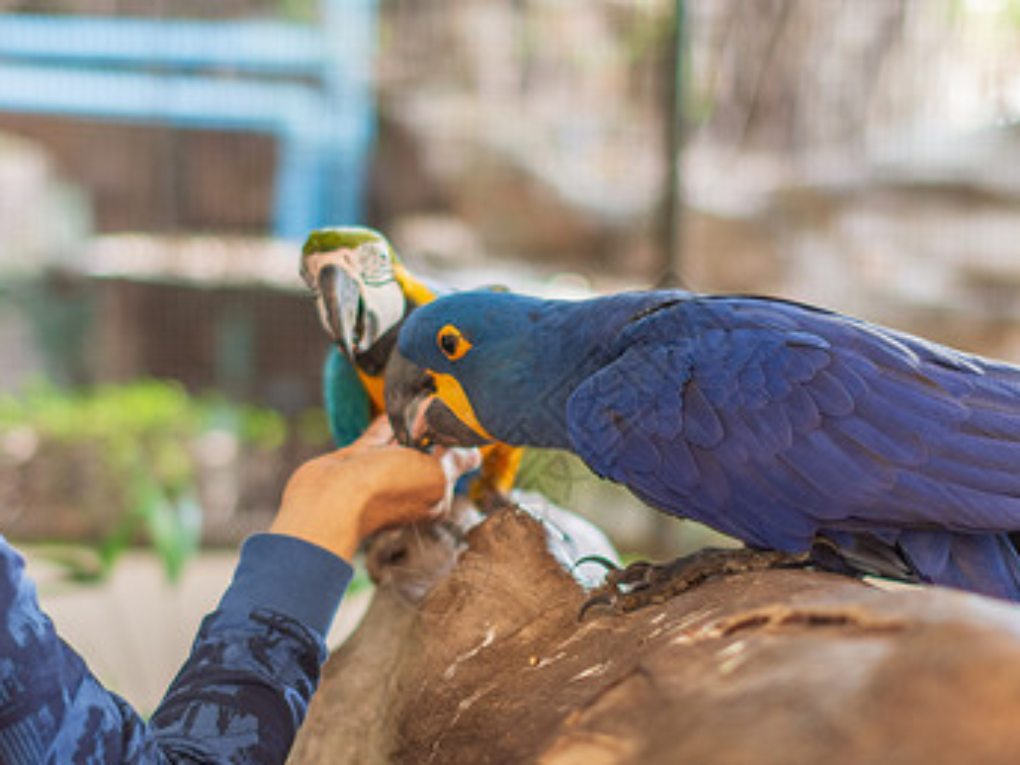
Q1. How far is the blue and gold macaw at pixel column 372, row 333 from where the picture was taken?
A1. 1135 millimeters

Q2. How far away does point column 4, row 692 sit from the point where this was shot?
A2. 798 millimeters

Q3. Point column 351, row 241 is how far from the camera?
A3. 1111 millimeters

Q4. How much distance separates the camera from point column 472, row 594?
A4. 1019 millimeters

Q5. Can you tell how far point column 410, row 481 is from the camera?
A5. 1004 millimeters

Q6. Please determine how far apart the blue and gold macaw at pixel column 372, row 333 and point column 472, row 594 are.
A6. 208 millimeters

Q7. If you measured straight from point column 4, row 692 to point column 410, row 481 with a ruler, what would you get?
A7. 280 millimeters

